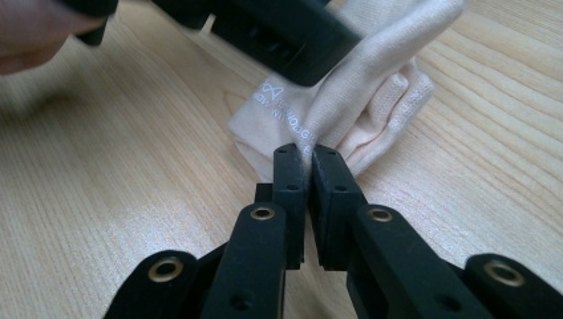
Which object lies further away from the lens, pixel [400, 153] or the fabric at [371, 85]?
Pixel [400, 153] is further.
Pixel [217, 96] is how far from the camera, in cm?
It's 14 centimeters away.
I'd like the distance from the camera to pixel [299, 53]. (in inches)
Close to 3 inches.
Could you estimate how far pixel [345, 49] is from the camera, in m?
I'd estimate 0.08 meters.
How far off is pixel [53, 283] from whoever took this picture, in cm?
Maybe 11 centimeters.
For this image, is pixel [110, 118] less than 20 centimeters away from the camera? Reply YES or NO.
YES
